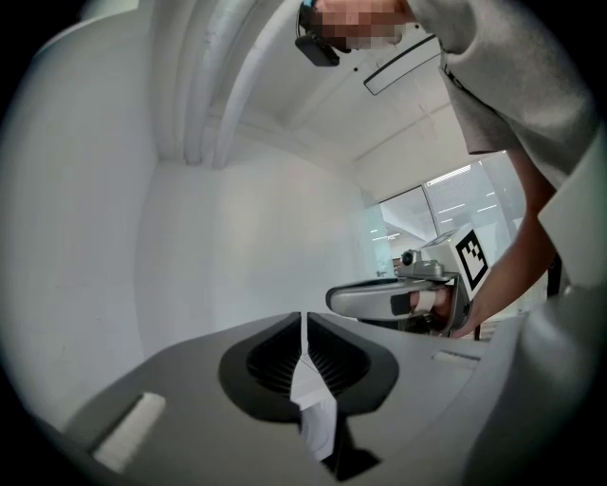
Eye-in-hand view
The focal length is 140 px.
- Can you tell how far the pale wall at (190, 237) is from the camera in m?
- The pale wall at (190, 237) lies at roughly 0.79 m from the camera.
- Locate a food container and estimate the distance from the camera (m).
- I can't spot any food container.
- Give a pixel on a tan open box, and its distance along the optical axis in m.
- I can't see the tan open box here.
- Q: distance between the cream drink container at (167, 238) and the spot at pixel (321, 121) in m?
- I can't spot any cream drink container.
